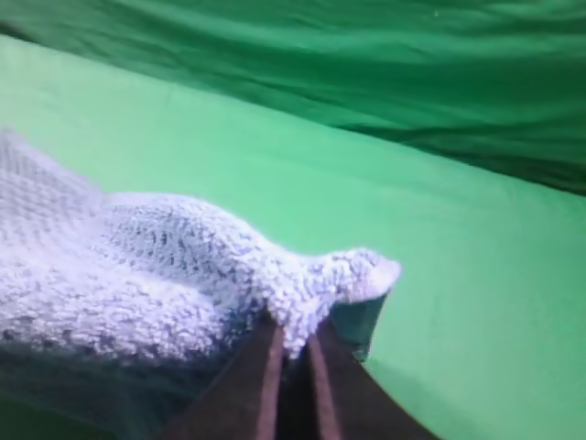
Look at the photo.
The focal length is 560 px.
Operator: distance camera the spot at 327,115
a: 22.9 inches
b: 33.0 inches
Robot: a
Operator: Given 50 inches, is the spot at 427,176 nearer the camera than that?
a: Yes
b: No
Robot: a
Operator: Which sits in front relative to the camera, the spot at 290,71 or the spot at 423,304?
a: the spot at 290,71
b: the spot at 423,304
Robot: b
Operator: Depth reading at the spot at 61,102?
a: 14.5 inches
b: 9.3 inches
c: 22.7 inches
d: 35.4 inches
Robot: c
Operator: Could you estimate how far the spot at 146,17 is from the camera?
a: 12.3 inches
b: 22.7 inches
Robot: b
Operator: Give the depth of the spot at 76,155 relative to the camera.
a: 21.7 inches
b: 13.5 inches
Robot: a
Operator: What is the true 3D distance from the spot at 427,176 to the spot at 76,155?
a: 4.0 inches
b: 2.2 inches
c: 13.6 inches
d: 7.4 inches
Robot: c
